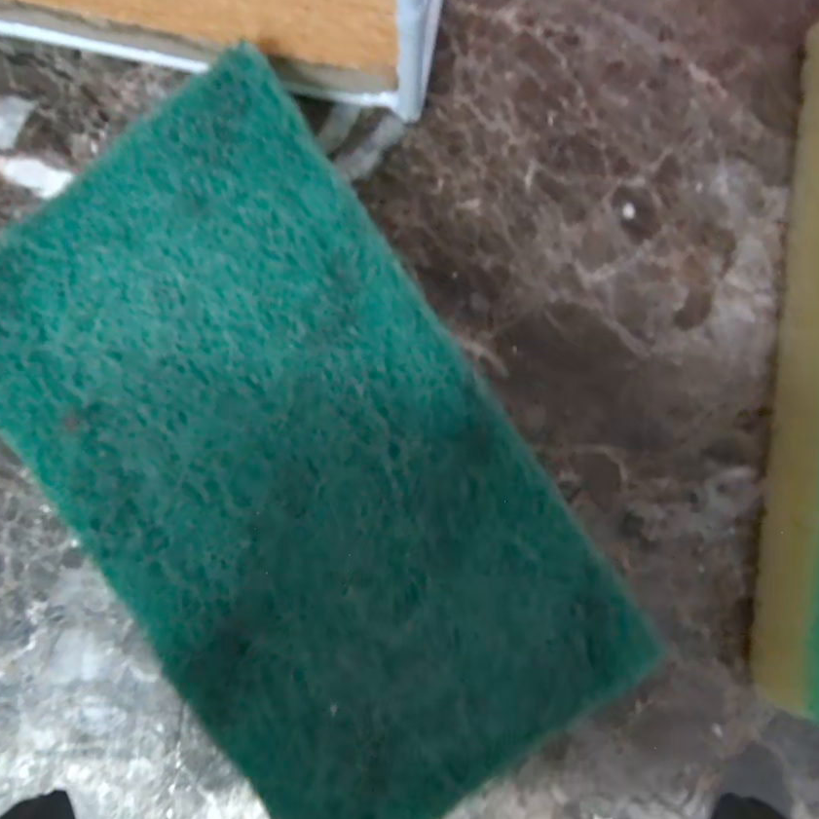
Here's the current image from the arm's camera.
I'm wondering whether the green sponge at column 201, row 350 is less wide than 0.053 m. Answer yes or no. no
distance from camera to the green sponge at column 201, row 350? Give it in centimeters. It's 11 cm away.
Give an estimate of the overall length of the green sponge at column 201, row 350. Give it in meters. Around 0.11 m long.
